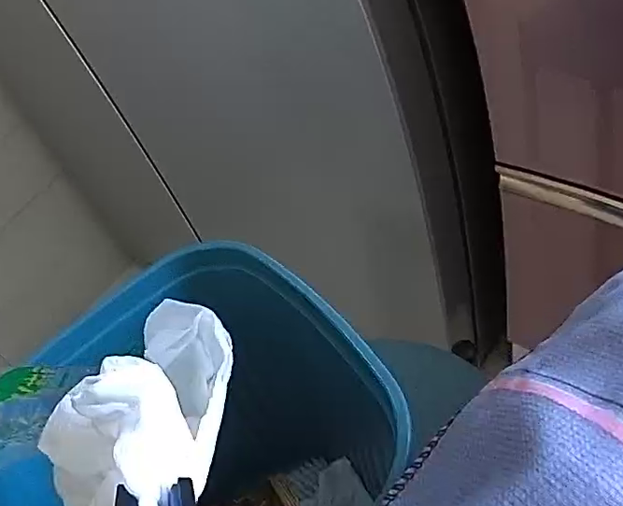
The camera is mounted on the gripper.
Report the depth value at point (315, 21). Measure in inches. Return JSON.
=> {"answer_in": 20.7}
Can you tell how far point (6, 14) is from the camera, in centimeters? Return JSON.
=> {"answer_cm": 83.0}
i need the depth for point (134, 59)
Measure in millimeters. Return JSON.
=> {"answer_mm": 743}
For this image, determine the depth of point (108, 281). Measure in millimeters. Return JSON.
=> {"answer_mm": 1439}
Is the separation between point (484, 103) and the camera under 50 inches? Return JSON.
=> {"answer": true}
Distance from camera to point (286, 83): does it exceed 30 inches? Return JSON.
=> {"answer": false}
